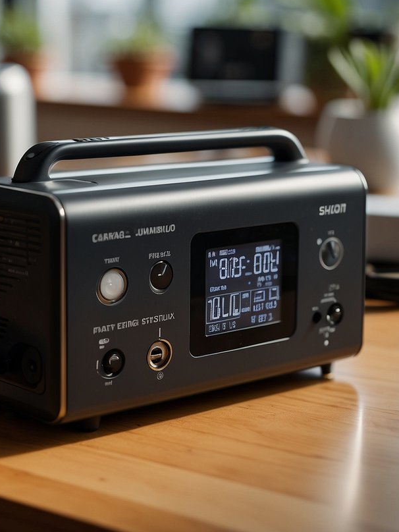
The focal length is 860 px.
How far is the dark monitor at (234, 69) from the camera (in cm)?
271.5
